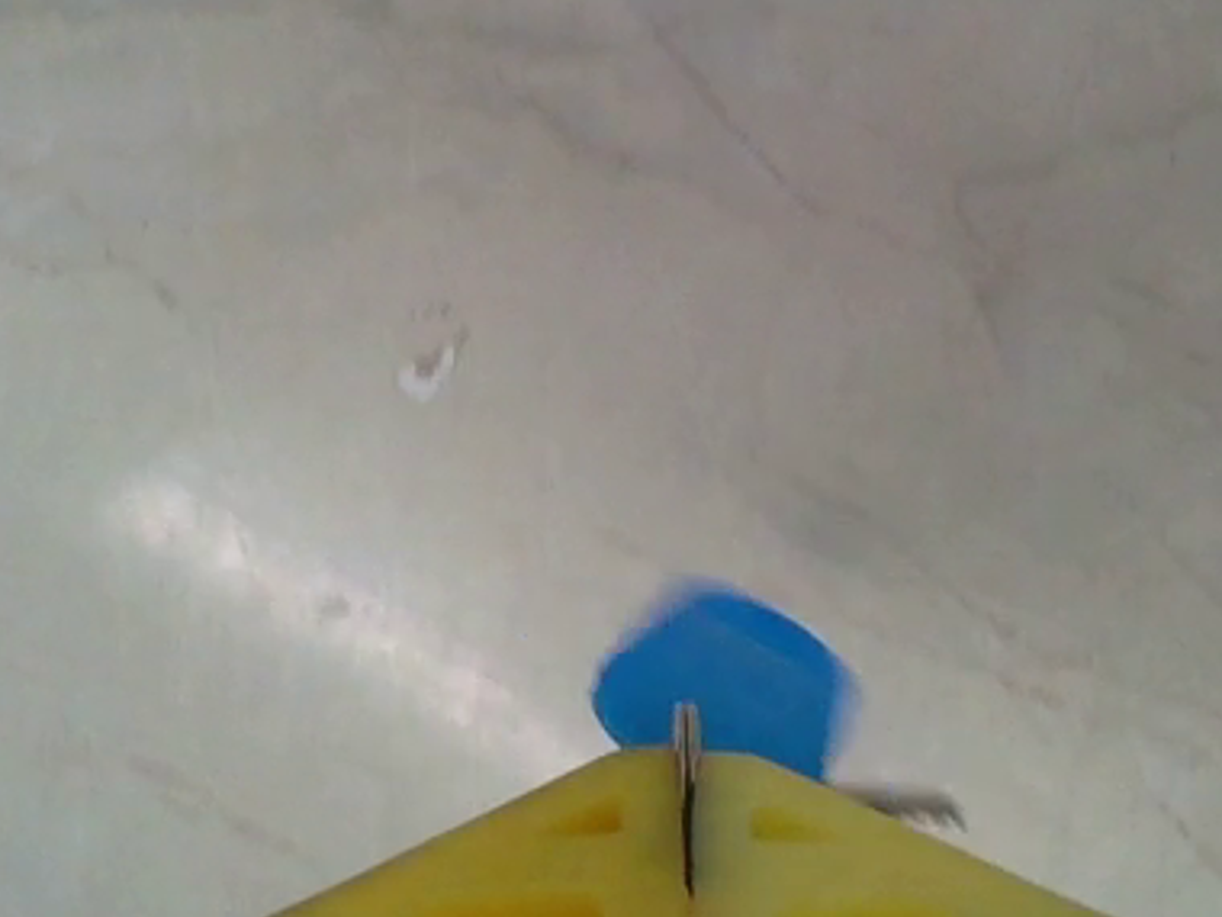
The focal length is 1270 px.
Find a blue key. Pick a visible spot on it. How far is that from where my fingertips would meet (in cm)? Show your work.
Where the fingertips would meet: at (687, 825), depth ≈ 9.3 cm
Blue key: at (725, 680), depth ≈ 16.3 cm
Forward = object depth − fingertip depth = 16.3 − 9.3 = 7.0 cm
Right of the fingertips ≈ 0.6 cm
Down from the fingertips ≈ 0.8 cm
Straight-line distance = √(forward² + right² + down²) = √(7.0² + 0.6² + 0.8²) = 7.1 cm
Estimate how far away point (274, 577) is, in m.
0.173
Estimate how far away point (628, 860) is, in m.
0.074
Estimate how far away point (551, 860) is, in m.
0.074
